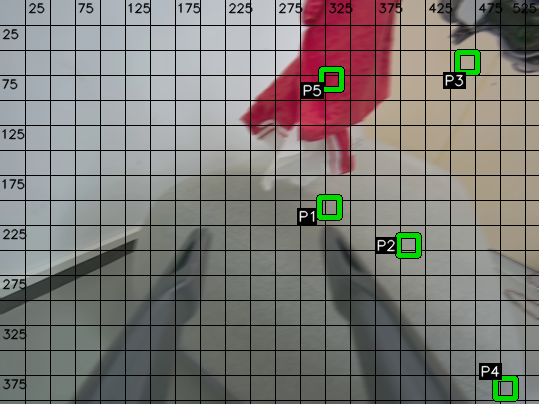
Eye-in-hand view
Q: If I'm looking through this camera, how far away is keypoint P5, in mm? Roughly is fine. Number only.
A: 267
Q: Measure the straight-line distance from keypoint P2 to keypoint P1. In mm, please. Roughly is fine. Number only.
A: 124
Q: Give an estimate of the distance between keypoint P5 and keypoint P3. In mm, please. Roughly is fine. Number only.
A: 1328
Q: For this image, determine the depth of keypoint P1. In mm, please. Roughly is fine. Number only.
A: 435
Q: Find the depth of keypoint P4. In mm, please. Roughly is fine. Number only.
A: 272
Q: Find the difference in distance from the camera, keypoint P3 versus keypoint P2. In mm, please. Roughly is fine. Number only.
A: 811
